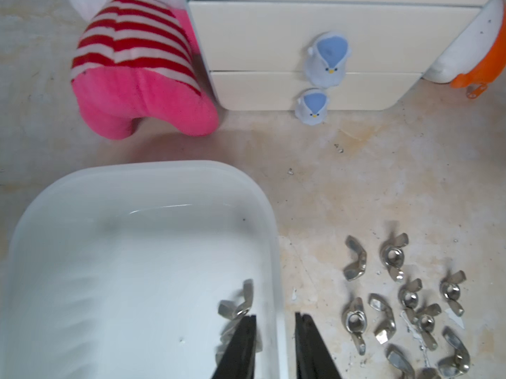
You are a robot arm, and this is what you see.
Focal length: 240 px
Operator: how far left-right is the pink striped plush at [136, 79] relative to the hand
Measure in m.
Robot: Left 0.100 m.
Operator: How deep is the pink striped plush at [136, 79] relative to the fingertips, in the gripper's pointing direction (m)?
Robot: Around 0.115 m.
